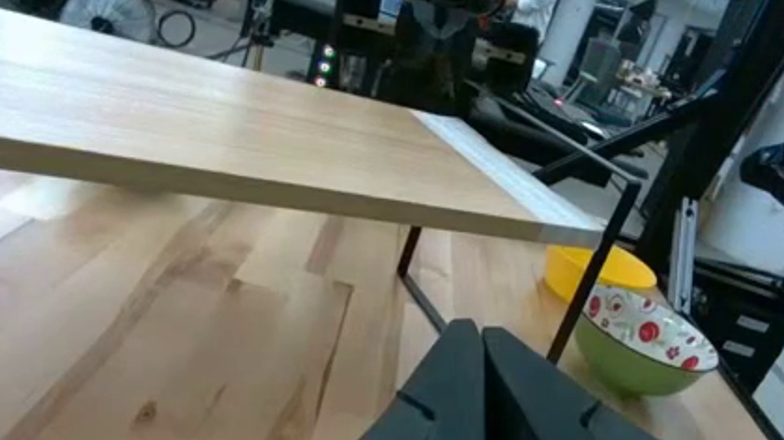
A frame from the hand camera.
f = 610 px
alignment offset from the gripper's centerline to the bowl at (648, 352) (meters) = 0.154 right, 0.180 down
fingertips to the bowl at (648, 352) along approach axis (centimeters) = 31.1
